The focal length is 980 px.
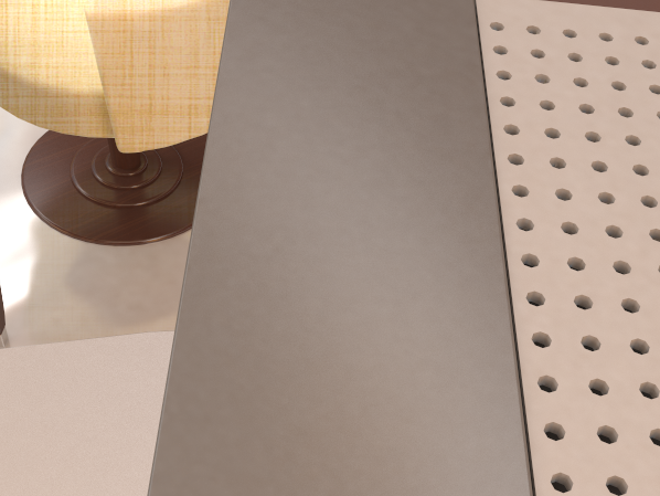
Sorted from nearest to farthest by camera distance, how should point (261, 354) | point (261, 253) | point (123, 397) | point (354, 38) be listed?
point (261, 354), point (261, 253), point (354, 38), point (123, 397)

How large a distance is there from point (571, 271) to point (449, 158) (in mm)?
52

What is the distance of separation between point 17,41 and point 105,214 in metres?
0.47

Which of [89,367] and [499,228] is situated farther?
[89,367]

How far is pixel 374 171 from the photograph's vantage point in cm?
29

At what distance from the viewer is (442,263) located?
266 mm

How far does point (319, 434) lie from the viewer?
226mm

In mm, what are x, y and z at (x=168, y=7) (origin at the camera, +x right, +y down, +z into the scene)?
(-269, -401, 1674)

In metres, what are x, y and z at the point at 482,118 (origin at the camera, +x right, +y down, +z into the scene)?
(0.05, -0.04, 0.31)

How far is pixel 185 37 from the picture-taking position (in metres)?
1.73

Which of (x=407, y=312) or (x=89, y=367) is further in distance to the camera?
(x=89, y=367)

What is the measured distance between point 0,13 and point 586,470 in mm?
1945

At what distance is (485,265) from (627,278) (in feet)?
0.13

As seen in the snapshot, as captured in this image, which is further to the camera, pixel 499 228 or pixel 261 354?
pixel 499 228

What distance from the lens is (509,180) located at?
0.96 ft

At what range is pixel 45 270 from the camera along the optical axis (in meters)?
2.14

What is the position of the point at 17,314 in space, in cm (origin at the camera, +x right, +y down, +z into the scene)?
(-64, 14, 205)

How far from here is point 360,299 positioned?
0.25 metres

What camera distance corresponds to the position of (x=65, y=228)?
7.26 ft

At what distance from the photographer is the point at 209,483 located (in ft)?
0.71

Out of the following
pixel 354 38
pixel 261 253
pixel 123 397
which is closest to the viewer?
pixel 261 253

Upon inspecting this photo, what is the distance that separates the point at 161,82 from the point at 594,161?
155cm

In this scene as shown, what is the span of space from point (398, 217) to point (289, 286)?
0.14 feet
